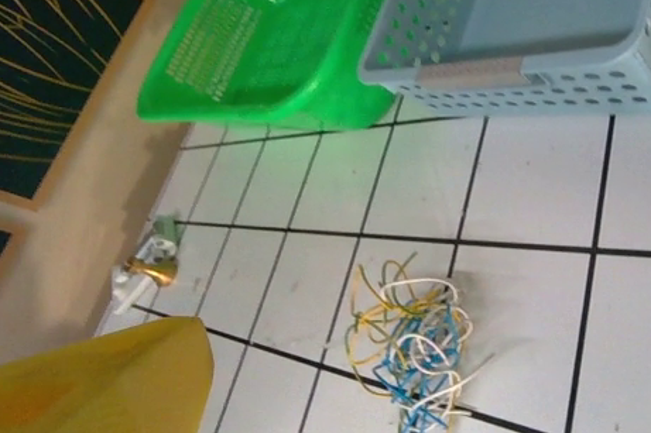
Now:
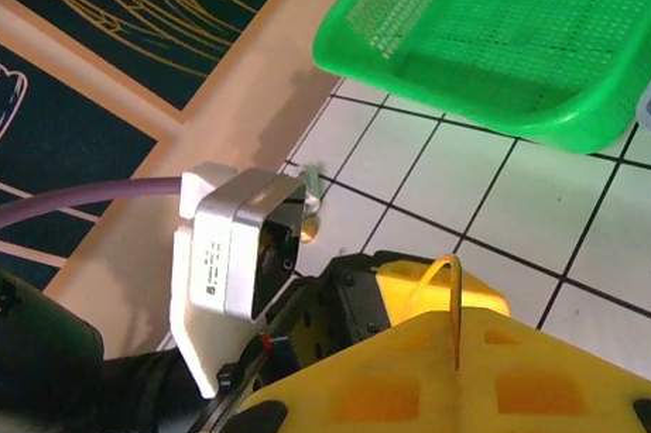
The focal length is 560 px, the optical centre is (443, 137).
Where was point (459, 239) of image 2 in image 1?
[284, 233]
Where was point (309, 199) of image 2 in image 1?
[165, 244]
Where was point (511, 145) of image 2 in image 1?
[318, 140]
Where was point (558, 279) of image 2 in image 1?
[356, 238]
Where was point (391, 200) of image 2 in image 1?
[233, 222]
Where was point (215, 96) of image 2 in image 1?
[66, 178]
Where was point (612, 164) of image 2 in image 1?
[388, 128]
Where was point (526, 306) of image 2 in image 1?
[335, 270]
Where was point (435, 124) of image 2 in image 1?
[262, 144]
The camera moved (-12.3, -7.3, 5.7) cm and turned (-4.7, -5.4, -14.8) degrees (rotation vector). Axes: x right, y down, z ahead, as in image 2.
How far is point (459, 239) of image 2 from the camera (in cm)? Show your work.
In image 1: (284, 233)
Lens distortion: small
Corrected for the turn = (284, 233) rotated by (4.7, 5.4, 14.8) degrees = (327, 149)
Shift in x = 327 - 459 = -132 px
Pixels from centre = 327 - 443 = -116 px
Depth = (focal length * move right - pixels from centre * move ahead) / shift = (560 * (-12.3) - (-116) * 5.7) / (-132) = (-6888 - (-661.2)) / (-132) = -6226.8 / (-132) = 47.2 cm
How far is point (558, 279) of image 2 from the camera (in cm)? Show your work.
In image 1: (356, 238)
Lens distortion: small
Corrected for the turn = (356, 238) rotated by (4.7, 5.4, 14.8) degrees = (393, 173)
Shift in x = 393 - 558 = -165 px
Pixels from centre = 393 - 443 = -50 px
Depth = (focal length * move right - pixels from centre * move ahead) / shift = (560 * (-12.3) - (-50) * 5.7) / (-165) = (-6888 - (-285)) / (-165) = -6603 / (-165) = 40.0 cm
